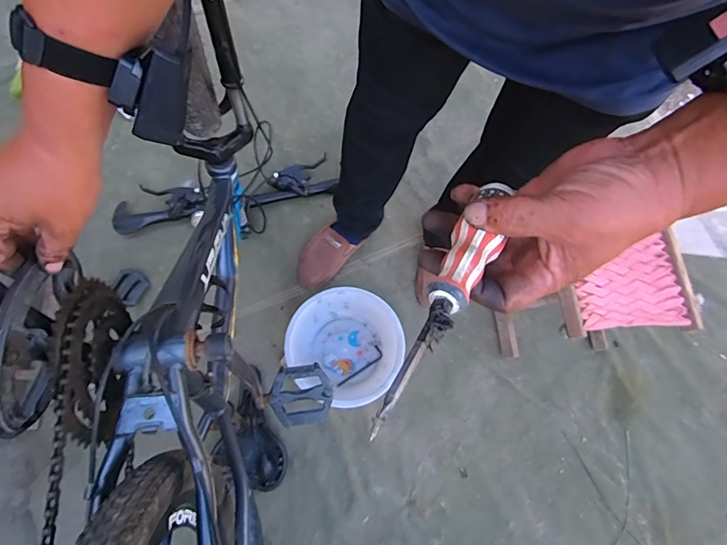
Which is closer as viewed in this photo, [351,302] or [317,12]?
[351,302]

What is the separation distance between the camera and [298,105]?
3.839 feet

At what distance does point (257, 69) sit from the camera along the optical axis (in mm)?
1163

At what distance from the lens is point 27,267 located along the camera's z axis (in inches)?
14.11

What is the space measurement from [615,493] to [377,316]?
621mm

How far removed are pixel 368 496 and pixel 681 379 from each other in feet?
2.51

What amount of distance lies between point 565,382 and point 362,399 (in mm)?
475

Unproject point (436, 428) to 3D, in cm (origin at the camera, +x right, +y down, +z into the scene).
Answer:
(16.0, 34.1, 95.6)

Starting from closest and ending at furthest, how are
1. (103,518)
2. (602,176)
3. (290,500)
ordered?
1. (602,176)
2. (103,518)
3. (290,500)

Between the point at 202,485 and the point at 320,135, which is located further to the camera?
the point at 320,135

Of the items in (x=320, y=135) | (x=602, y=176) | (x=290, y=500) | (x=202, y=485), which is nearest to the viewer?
(x=602, y=176)

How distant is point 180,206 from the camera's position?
1.04m

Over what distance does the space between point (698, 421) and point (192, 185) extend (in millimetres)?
1309

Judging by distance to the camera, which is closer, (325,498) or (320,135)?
(325,498)

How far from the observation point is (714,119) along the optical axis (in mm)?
247

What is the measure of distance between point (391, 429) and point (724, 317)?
2.895ft

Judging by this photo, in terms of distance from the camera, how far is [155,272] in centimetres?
101.2

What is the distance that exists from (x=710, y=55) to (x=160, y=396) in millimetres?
500

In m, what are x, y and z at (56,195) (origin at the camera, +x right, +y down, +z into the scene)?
(-0.221, -0.055, 0.316)

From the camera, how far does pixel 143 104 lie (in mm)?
298

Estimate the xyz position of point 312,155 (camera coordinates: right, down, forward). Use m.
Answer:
(-0.131, -0.302, 1.130)

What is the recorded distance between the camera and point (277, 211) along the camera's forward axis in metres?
1.07

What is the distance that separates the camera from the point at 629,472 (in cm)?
94.2
